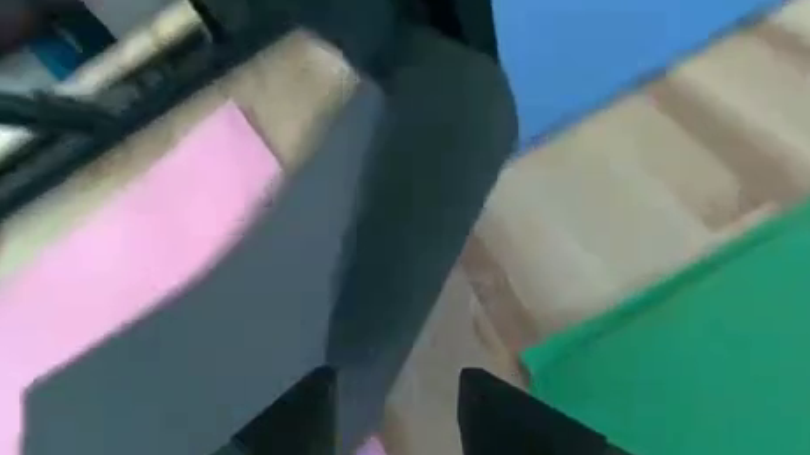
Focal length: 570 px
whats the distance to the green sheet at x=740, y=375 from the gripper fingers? Approx. 5.3 inches.
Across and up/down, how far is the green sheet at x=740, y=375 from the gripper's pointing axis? Right 4.5 inches, down 1.2 inches.
